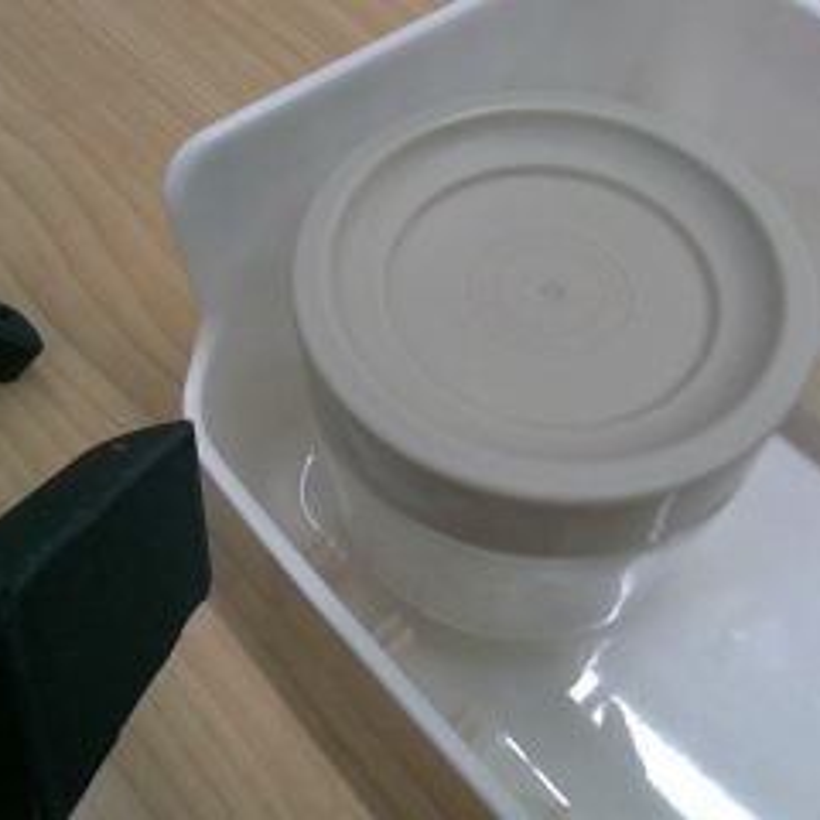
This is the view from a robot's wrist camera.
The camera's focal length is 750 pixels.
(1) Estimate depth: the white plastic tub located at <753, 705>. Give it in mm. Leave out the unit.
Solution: 166
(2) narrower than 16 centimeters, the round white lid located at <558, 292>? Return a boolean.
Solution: true
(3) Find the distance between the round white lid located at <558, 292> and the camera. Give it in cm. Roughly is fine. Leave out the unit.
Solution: 12
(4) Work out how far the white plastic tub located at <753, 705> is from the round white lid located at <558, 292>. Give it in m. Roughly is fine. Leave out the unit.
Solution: 0.11
